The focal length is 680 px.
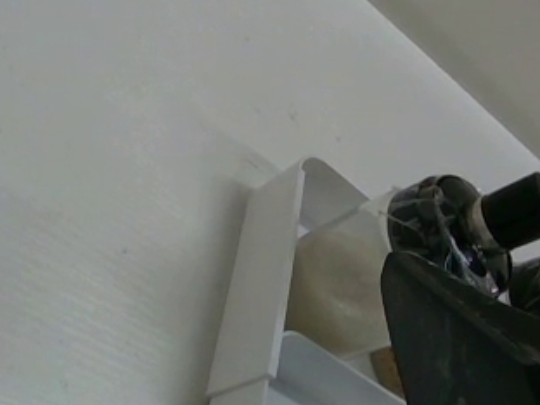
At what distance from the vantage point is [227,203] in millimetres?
362

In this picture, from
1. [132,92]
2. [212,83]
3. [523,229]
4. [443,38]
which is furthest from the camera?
[443,38]

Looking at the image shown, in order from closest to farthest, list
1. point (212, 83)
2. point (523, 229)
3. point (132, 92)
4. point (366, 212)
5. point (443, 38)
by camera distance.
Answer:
point (523, 229), point (366, 212), point (132, 92), point (212, 83), point (443, 38)

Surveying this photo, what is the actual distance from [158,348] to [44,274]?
6.0 centimetres

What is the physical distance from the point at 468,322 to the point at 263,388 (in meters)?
0.178

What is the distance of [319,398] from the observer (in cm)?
32.9

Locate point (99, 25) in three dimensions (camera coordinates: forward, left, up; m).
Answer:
(0.353, 0.091, 0.095)

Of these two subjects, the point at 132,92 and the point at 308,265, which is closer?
the point at 308,265

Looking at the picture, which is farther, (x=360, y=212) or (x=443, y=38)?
(x=443, y=38)

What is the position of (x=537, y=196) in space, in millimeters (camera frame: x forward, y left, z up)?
(265, -100, 2)

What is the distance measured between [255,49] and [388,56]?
0.584 ft

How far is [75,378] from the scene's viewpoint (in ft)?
0.844

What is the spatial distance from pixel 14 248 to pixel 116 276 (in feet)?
0.156

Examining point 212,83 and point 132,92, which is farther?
point 212,83

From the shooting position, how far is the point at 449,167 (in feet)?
1.873

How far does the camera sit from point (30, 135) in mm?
291

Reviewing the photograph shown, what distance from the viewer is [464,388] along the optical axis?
4.16 inches

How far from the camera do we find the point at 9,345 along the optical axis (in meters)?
0.243

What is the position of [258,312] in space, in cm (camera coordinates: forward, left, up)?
(30.0, 0.5, -4.8)

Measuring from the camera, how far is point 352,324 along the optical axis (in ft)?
0.988

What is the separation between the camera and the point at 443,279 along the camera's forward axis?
124 mm

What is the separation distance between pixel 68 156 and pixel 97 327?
8.0cm

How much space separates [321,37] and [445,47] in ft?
0.648
